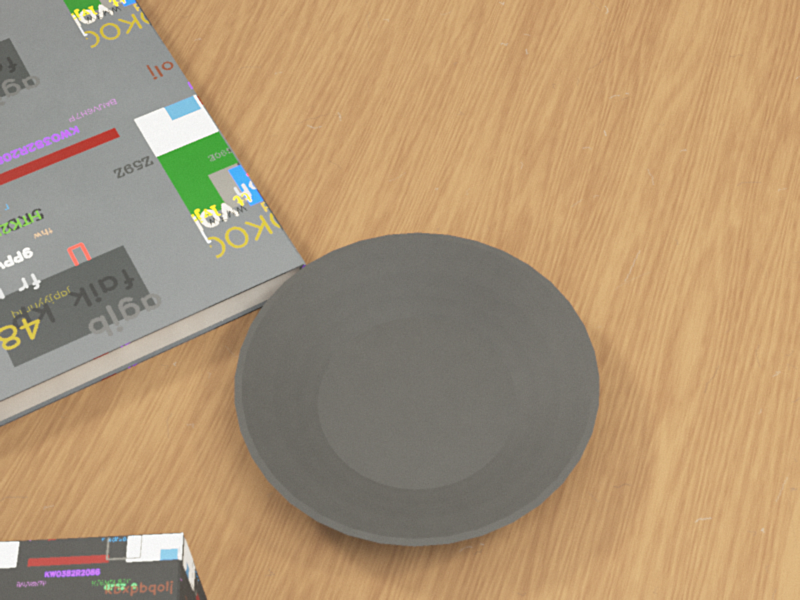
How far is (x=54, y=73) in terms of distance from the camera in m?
0.645

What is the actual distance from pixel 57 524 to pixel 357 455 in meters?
0.122

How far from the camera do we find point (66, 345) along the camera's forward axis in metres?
0.554

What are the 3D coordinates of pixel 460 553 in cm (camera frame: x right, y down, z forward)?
(2.4, 9.9, 51.6)

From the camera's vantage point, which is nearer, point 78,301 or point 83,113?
point 78,301

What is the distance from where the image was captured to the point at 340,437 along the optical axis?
0.542m

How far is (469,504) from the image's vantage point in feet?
1.688

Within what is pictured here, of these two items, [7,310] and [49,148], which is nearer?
[7,310]

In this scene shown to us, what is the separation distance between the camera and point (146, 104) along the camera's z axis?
632 mm

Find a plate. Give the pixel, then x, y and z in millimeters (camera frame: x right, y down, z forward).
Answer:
(417,389), at (7, 37, 554)

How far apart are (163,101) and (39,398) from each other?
161 mm

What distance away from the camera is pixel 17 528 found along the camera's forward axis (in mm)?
526

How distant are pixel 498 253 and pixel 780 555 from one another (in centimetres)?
16.9

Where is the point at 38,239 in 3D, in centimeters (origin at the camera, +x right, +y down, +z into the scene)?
(-16.0, -2.7, 58.7)

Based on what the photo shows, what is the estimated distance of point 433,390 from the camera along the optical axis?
1.817ft

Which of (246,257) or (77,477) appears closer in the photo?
(77,477)

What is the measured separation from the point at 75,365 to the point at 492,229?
195mm

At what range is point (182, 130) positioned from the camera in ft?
2.040
